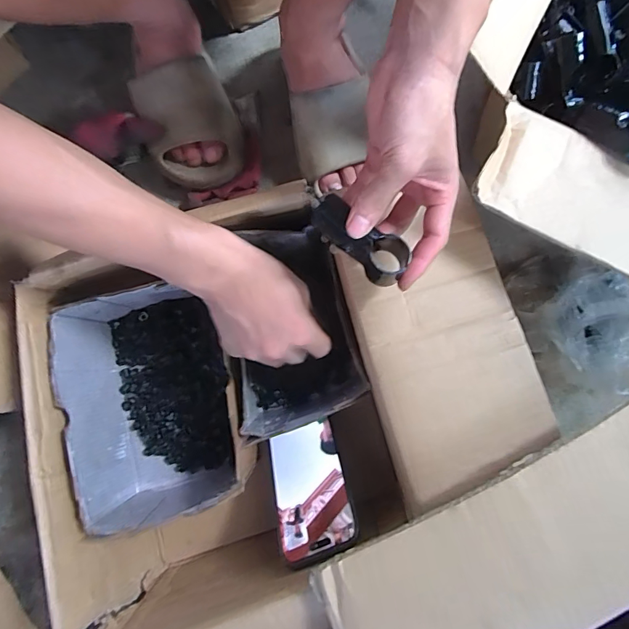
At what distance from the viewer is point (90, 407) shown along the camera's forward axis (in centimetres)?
44.0

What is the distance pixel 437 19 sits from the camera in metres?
0.244

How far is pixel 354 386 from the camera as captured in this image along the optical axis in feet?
1.592

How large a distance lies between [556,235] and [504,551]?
238mm

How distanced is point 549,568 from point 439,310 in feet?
0.668

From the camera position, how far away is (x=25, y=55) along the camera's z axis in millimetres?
569

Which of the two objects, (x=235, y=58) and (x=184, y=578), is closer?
(x=184, y=578)

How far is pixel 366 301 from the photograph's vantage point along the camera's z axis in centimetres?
36.4

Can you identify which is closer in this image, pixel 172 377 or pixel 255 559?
pixel 255 559

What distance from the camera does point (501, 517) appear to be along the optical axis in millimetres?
312

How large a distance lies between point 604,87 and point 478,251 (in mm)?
194

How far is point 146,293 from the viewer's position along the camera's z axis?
42.9 centimetres

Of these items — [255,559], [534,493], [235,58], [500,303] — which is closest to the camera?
[534,493]

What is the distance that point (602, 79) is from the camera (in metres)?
0.350

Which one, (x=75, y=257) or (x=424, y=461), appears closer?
(x=424, y=461)

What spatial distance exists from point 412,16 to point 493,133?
0.591 ft

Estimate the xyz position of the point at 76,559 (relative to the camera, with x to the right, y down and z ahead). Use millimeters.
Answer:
(-202, 206, 402)

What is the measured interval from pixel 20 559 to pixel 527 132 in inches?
26.75

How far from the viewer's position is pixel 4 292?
1.473ft

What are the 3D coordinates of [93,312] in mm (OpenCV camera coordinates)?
(-224, -6, 452)

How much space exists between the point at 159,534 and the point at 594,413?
49.7cm

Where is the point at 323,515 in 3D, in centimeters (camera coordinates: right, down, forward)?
(1.0, 17.8, 39.9)

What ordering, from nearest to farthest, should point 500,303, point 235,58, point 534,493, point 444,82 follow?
1. point 444,82
2. point 534,493
3. point 500,303
4. point 235,58
